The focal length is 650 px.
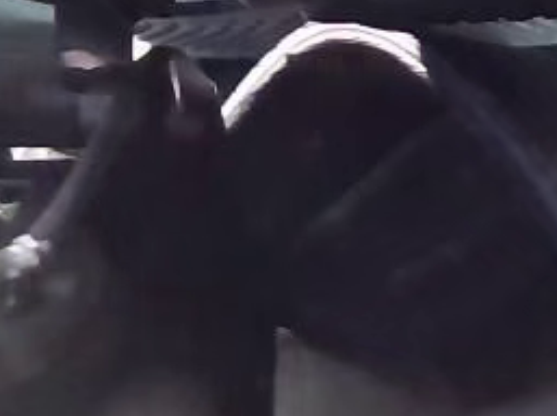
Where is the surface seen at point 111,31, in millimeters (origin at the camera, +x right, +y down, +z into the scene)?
(-18, -19, 70)

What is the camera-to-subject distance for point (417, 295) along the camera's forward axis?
83mm

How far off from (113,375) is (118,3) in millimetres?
40

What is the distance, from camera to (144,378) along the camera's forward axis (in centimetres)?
7.4

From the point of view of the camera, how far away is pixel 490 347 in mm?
79

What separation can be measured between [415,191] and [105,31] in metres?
0.041

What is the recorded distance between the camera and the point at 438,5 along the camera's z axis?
0.067 m

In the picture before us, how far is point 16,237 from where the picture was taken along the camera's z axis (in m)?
0.064

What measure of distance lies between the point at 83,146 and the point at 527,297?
0.053m

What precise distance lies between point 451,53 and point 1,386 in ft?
0.200

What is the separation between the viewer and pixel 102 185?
0.066 metres

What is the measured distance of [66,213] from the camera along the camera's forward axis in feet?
0.210

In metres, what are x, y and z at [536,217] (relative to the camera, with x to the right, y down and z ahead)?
(0.029, 0.001, 0.072)

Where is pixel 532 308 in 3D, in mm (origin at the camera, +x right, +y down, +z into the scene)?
(30, 12, 76)

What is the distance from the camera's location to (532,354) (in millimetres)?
76

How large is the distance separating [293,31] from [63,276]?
1.60 inches

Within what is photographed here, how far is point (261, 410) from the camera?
0.293 feet
